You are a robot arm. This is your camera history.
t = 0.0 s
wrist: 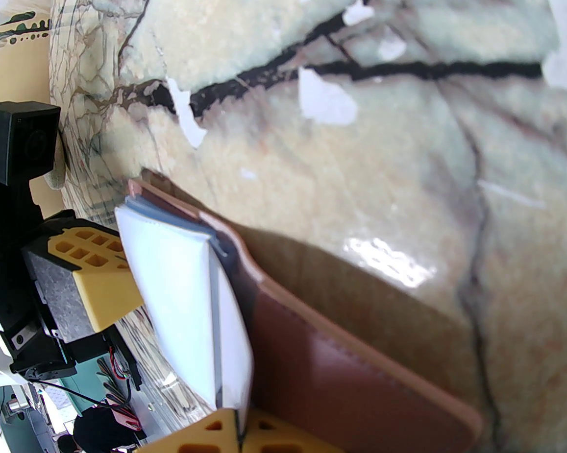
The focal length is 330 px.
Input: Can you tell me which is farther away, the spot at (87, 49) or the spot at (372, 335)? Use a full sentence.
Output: Between the spot at (87, 49) and the spot at (372, 335), the more distant from the lens is the spot at (87, 49).
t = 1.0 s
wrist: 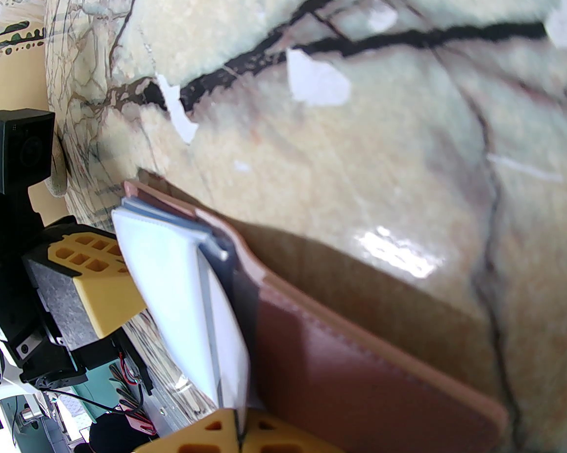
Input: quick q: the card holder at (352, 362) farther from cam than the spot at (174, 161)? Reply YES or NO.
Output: NO.
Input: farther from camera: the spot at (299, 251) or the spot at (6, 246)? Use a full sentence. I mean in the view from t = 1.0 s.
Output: Of the spot at (299, 251) and the spot at (6, 246), the more distant from the viewpoint is the spot at (6, 246).
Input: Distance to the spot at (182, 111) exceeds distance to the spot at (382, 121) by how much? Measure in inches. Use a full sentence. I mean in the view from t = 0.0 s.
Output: The depth of the spot at (182, 111) exceeds that of the spot at (382, 121) by 1.9 inches.
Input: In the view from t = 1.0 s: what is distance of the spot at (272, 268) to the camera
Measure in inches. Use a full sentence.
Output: The z-distance from the camera to the spot at (272, 268) is 3.3 inches.
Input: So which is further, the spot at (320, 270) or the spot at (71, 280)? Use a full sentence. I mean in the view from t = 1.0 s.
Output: Measured from the camera, the farther of the spot at (320, 270) and the spot at (71, 280) is the spot at (71, 280).
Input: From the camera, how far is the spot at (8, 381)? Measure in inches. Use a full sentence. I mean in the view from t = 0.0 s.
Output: Relative to the camera, the spot at (8, 381) sits at a depth of 9.6 inches.
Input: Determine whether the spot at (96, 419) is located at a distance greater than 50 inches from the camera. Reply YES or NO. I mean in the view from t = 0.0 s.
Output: YES.
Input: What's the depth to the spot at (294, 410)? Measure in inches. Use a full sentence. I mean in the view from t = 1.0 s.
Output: From where the picture was taken, the spot at (294, 410) is about 3.0 inches away.
